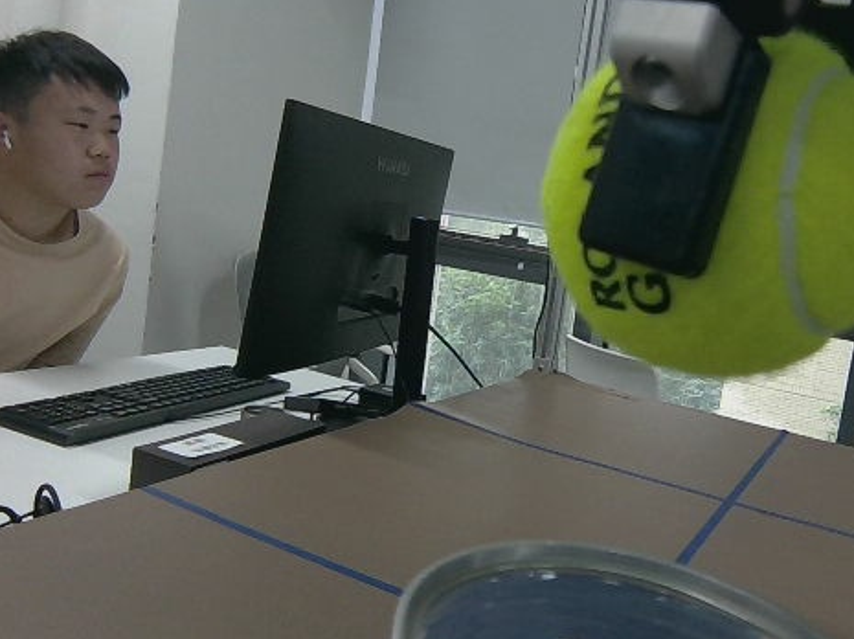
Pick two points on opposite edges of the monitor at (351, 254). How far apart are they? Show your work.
Real size ~ 31.3 cm
Edge pixels: (332, 359), (376, 126)
Size in pixels = sqrt((376 - 332)**2 + (359 - 126)**2) = 237 px
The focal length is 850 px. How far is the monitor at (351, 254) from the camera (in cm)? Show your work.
Distance from the camera = focal length * real size / size in pixels = 850 * 31.3 / 237 = 112.3 cm
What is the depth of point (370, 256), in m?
1.175
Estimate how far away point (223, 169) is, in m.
2.340
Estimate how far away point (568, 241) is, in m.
0.149
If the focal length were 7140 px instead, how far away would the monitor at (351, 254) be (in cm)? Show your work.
Distance from the camera = focal length * real size / size in pixels = 7140 * 31.3 / 237 = 943.0 cm
